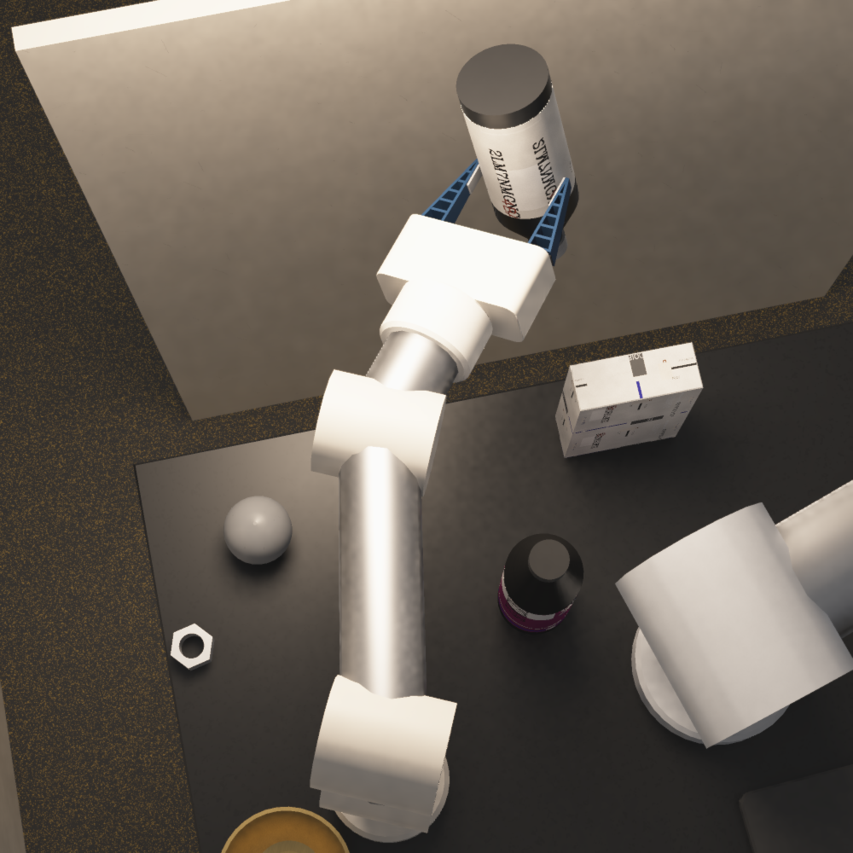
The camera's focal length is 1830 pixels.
How far away from the viewer does the box at <627, 399> sit? No need to be exact. Answer in a sentence.
I'd say 1.4 metres.
Checking: how far is the nut at <187, 634> from my camera right now? No need to be exact. Tell me briefly.
Somewhere near 1.5 metres.
I'm trying to tell which is farther from the camera, the bottle at <517, 135> or the surface at <812, 617>. Answer in a sentence.
It's the bottle at <517, 135>.
Depth order question: does the surface at <642, 691> come after the surface at <121, 509> going away from the camera? Return a boolean.
False
Work out whether the surface at <676, 432> or the surface at <449, 362> is the more distant one. Tell me briefly.
The surface at <676, 432>, by depth.
Give me the range from the camera to the surface at <686, 595>. No need to be exact. Answer in a sentence.
It's 1.1 metres away.
What depth would a depth sensor at the camera report for the surface at <65, 312>? No need to be exact. Answer in a sentence.
The camera is 2.5 metres from the surface at <65, 312>.
